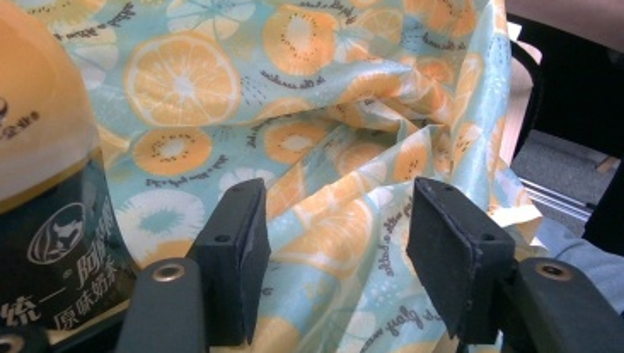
Prompt: Let me know the depth of the spot at (106,239).
A. 40.8 cm
B. 8.5 cm
C. 89.4 cm
D. 18.6 cm
Response: B.

Prompt: What is the depth separation between the spot at (476,306) and the spot at (561,113), the farther of the two?
A. 58.5 cm
B. 116.9 cm
Response: B.

Prompt: Is the spot at (621,103) nearer the camera than the spot at (621,65) is?
A. Yes
B. No
Response: B.

Prompt: Is the gap between the camera and the spot at (575,99) smaller than 200 cm?
A. No
B. Yes
Response: B.

Prompt: How far is the spot at (556,198) from where the picture was taken?
A. 180.2 cm
B. 269.6 cm
C. 120.5 cm
Response: C.

